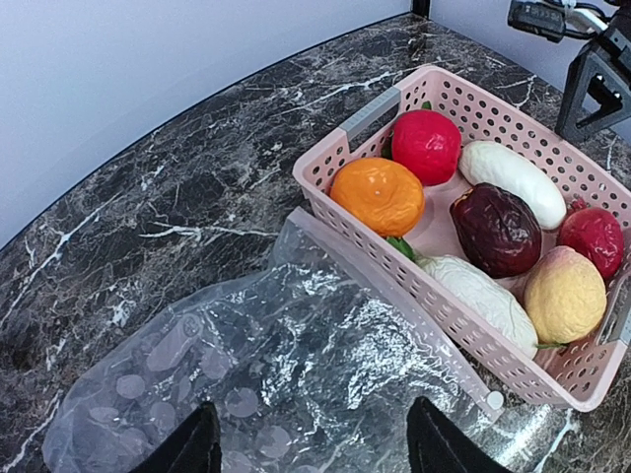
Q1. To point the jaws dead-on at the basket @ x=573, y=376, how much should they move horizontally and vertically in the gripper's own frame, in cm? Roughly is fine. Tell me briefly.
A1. Go 20 cm to the right and 8 cm down.

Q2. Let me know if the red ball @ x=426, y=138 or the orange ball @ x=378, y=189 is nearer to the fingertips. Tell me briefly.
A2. The orange ball sits closer.

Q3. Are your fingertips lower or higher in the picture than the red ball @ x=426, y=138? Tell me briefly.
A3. The fingertips are lower in the picture.

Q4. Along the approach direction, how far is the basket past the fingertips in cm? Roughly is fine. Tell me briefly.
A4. Roughly 7 cm.

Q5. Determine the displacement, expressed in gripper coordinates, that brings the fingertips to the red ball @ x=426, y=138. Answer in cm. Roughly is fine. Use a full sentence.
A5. The gripper should go 11 cm to the right, 5 cm up and 24 cm forward.

